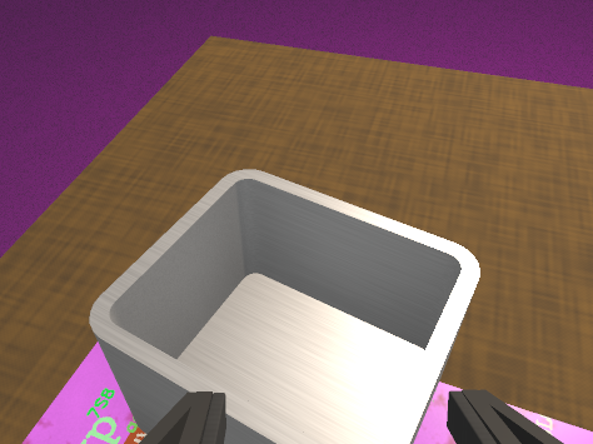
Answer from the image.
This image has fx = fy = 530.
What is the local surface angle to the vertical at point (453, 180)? approx. 90°
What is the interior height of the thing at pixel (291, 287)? approx. 5.6 centimetres
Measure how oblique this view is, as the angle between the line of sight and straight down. approx. 45°
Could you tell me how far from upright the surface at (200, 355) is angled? approx. 90°
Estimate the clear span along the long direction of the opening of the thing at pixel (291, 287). approx. 8.7 centimetres
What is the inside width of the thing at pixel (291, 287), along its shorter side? approx. 7.6 centimetres
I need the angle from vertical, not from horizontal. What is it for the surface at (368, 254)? approx. 0°
